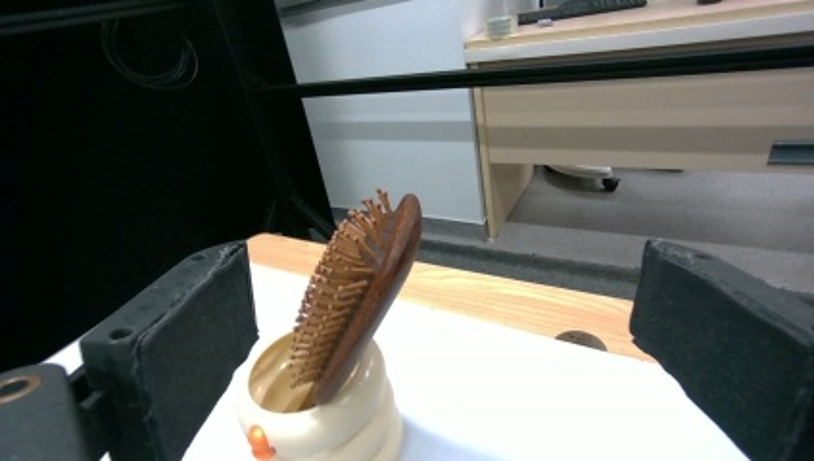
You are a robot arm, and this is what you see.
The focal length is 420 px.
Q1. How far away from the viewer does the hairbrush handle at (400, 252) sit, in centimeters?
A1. 18.9 cm

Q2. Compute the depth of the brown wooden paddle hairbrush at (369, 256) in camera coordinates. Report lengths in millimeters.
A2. 197 mm

